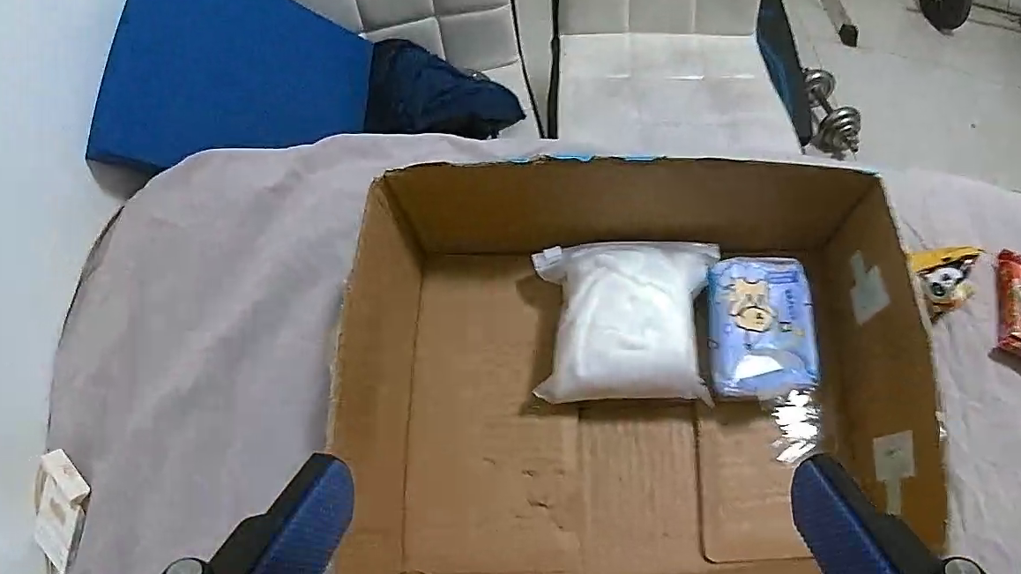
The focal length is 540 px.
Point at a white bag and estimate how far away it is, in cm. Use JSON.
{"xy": [627, 339], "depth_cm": 32.5}
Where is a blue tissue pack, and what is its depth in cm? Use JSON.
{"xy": [759, 300], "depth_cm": 35.2}
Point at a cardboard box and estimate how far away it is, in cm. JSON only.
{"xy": [500, 503], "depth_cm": 33.3}
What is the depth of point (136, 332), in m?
0.36
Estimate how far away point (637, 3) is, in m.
0.90
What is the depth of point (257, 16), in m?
0.54
